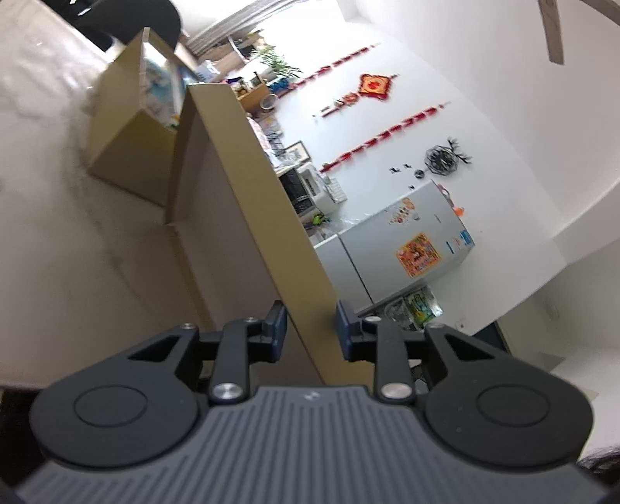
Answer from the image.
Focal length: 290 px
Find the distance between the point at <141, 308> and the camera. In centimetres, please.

27.0cm

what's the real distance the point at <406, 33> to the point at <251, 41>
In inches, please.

104.6in

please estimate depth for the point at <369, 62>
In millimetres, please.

2906mm

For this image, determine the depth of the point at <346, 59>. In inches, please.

119.2in

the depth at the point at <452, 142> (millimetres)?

2257mm

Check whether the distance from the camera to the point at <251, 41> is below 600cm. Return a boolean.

True

